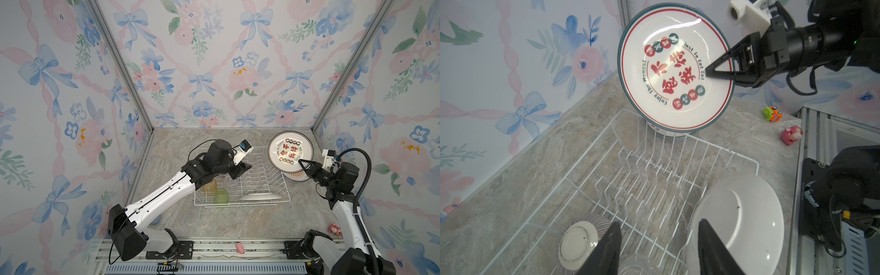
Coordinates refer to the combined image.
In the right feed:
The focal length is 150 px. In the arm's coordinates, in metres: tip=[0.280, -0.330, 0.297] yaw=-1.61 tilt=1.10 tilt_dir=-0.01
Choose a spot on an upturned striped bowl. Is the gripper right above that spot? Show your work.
Upturned striped bowl: at (576, 241)
Going straight down, the gripper lands at: (663, 254)
Gap right in the picture ≈ -0.149 m
Gap up in the picture ≈ 0.017 m
Picture right, in the arm's axes = (cos(yaw), sin(yaw)) = (cos(-1.61), sin(-1.61)) = (-0.039, -0.999)
Picture up, in the arm's axes = (-sin(yaw), cos(yaw)) = (0.999, -0.039)
Move = gap right · picture right + gap up · picture up = -0.149 · (-0.039, -0.999) + 0.017 · (0.999, -0.039) = (0.023, 0.148) m
Target = tip + move = (0.280, -0.330) + (0.023, 0.148) = (0.303, -0.182) m
Length of the move = √(0.023² + 0.148²) = 0.150 m
Lined up (within 0.02 m)? 0.150 ≥ 0.02, so no
